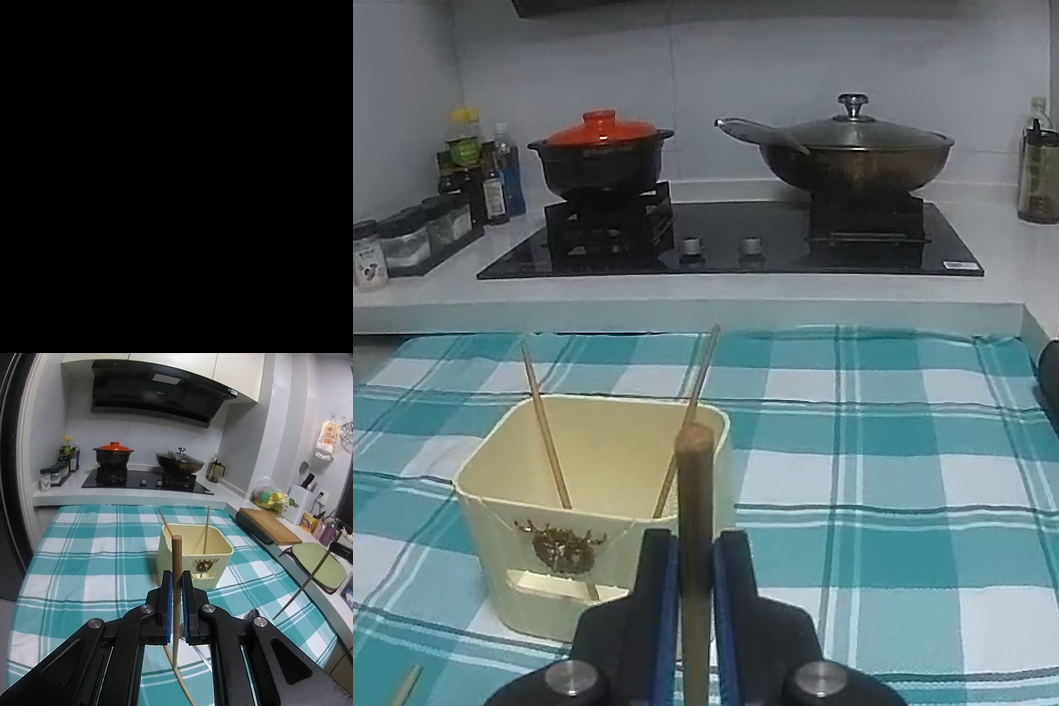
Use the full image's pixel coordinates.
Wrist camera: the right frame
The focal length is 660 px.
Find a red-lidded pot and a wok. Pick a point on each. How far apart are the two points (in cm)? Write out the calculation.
Red-lidded pot: pixel (601, 153), depth ≈ 100.0 cm
Wok: pixel (841, 158), depth ≈ 88.5 cm
Offset in the image plane ≈ 36.0 cm
Depth offset = 100.0 - 88.5 = 11.5 cm
Total distance = √(offset in the image plane² + depth offset²) = √(36.0² + 11.5²) = 37.8 cm
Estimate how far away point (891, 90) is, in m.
1.171
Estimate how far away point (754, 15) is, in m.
1.153
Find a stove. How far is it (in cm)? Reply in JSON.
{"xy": [735, 250], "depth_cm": 99.2}
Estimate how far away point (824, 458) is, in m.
0.593
